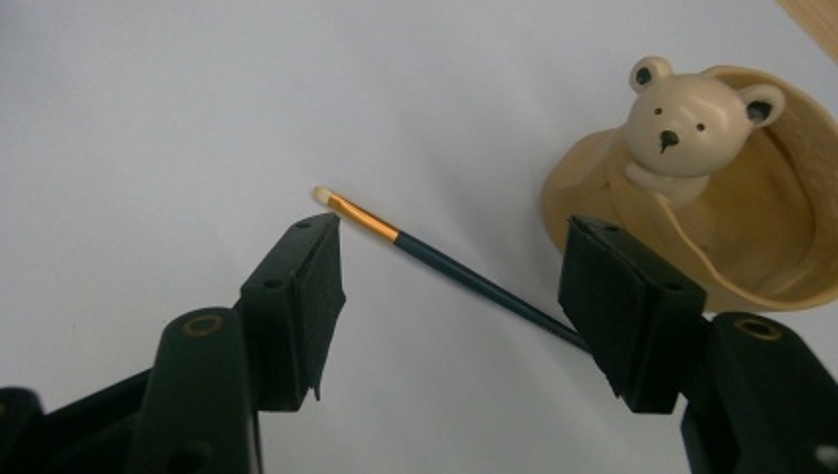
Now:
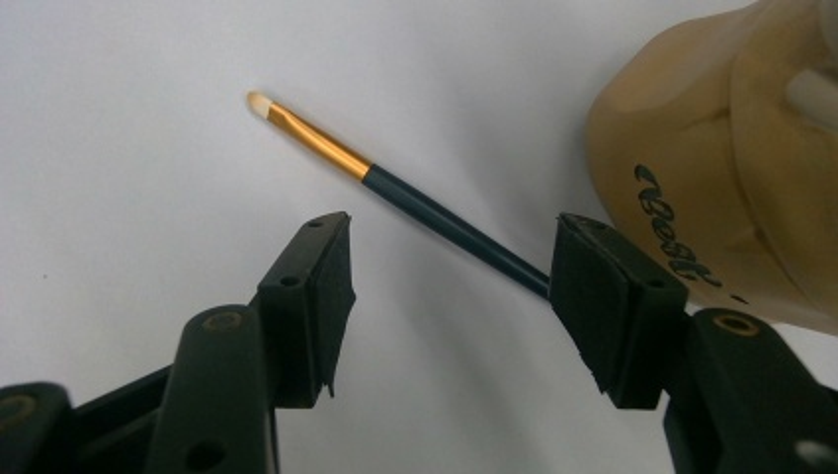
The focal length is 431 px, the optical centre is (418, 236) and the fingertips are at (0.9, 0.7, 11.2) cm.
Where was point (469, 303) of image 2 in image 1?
[476, 328]
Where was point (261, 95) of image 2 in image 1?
[324, 189]
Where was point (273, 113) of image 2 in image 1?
[332, 200]
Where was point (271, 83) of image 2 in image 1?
[330, 181]
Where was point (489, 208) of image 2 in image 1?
[483, 259]
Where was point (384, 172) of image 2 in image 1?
[409, 236]
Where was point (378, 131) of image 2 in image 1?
[403, 209]
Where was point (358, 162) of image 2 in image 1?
[391, 230]
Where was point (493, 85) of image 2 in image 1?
[476, 176]
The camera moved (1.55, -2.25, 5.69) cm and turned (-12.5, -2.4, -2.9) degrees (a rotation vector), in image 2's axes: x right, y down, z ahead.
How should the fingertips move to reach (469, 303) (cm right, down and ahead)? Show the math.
Same point in image 1: (476, 328)
Lens distortion: small
With the camera's turn undone = (476, 328) rotated by (12.5, 2.4, 2.9) degrees = (491, 236)
Shift in y = 236 − 303 = -67 px
Pixels from centre = 236 − 236 = 0 px
Depth = (focal length × move down − pixels from centre × move ahead) ÷ shift = (431 × (-2.25) − 0 × 5.69) ÷ (-67) = (-969.75 − 0) ÷ (-67) = -969.75 ÷ (-67) = 14.5 cm
Right of the camera = (x − centre x) × depth ÷ focal length = (469 − 418) × 14.5 ÷ 431 = 1.7 cm
Down from the camera = (y − centre y) × depth ÷ focal length = (303 − 236) × 14.5 ÷ 431 = 2.3 cm
From the fingertips = (right, down, depth) − fingertips = (1.7, 2.3, 14.5) − (0.9, 0.7, 11.2) = (0.8, 1.6, 3.3) cm
If I closed now, would that point be between the fingertips? no
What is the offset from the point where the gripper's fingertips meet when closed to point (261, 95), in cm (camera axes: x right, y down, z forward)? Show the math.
Same point in image 1: (324, 189)
Lens distortion: small
With the camera's turn undone = (324, 189) rotated by (12.5, 2.4, 2.9) degrees = (344, 86)
Shift in x = 344 − 261 = 83 px
Pixels from centre = 344 − 418 = -74 px
Depth = (focal length × move right − pixels from centre × move ahead) ÷ shift = (431 × 1.55 − (-74) × 5.69) ÷ 83 = (668.05 − (-421.06)) ÷ 83 = 1089.11 ÷ 83 = 13.1 cm
Right of the camera = (x − centre x) × depth ÷ focal length = (261 − 418) × 13.1 ÷ 431 = -4.8 cm
Down from the camera = (y − centre y) × depth ÷ focal length = (95 − 236) × 13.1 ÷ 431 = -4.3 cm
From the fingertips = (right, down, depth) − fingertips = (-4.8, -4.3, 13.1) − (0.9, 0.7, 11.2) = (-5.7, -5.0, 1.9) cm
If I closed now, would that point be between the fingertips? no
